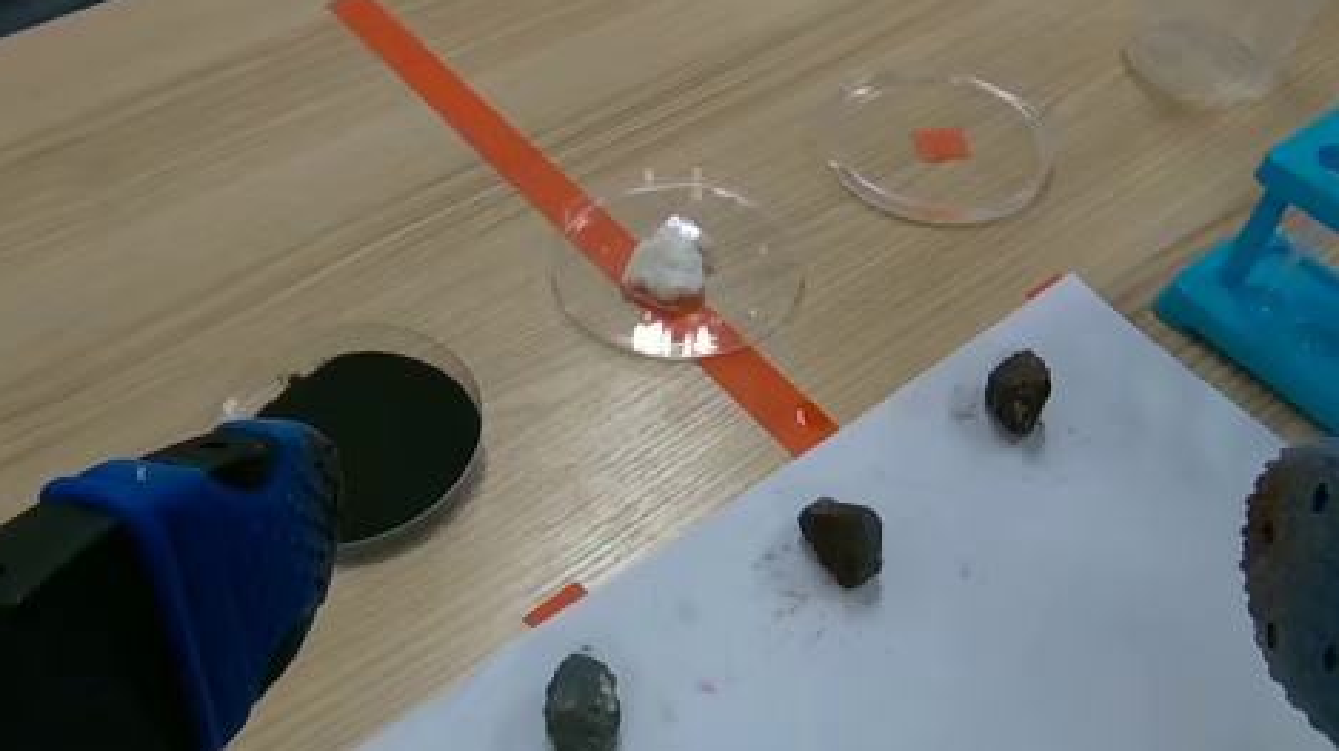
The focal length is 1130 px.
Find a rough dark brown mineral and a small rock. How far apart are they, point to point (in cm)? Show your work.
Rough dark brown mineral: pixel (1020, 378), depth ~ 36.0 cm
Small rock: pixel (843, 532), depth ~ 32.8 cm
Gap across the image ~ 7.8 cm
Depth gap = 36.0 - 32.8 = 3.2 cm
Straight-line distance = sqrt(gap across the image**2 + depth gap**2) = sqrt(7.8**2 + 3.2**2) = 8.4 cm
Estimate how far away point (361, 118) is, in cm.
46.1
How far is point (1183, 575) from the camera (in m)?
0.34
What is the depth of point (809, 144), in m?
0.46
